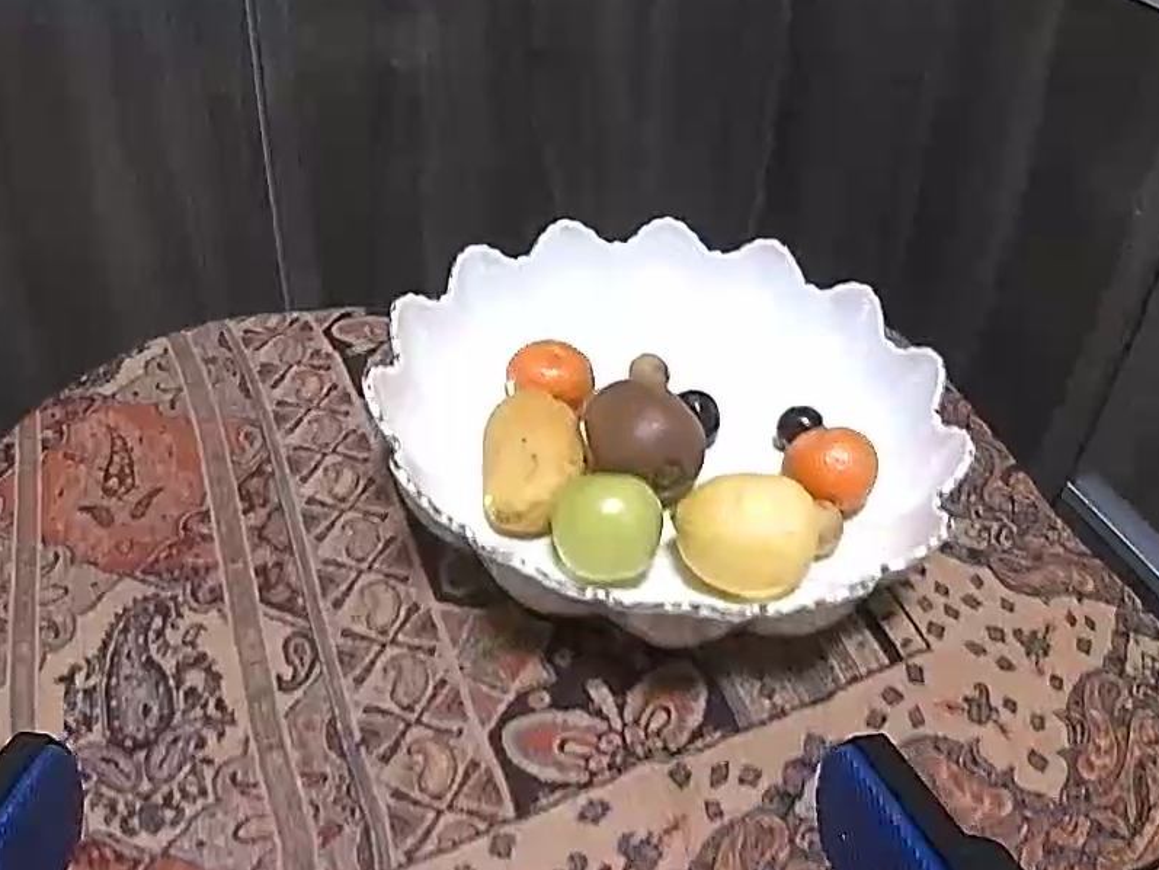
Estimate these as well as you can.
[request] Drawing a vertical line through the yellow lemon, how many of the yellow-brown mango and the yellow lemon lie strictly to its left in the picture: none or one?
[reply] One
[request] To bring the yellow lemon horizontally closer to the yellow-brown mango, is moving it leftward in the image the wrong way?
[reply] No
